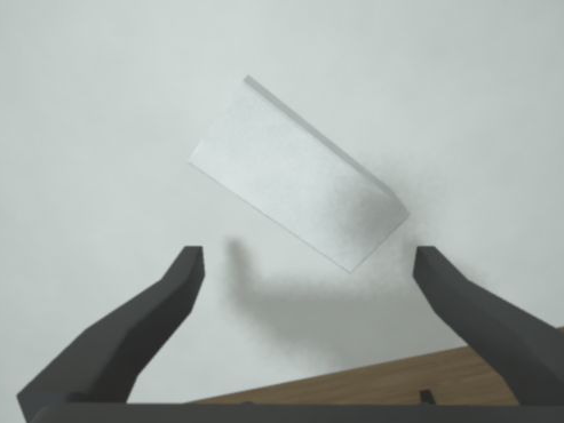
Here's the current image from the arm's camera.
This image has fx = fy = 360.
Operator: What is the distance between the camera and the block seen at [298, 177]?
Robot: about 142 millimetres
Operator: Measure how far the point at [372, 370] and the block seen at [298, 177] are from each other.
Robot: about 1322 millimetres
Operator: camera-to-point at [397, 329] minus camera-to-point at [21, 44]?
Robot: about 68 millimetres
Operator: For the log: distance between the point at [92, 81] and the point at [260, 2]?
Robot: about 79 millimetres
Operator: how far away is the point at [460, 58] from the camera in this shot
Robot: about 153 millimetres
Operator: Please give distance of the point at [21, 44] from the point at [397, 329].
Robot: about 235 millimetres
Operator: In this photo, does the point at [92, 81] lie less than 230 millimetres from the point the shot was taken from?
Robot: yes
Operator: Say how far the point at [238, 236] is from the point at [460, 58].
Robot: about 130 millimetres
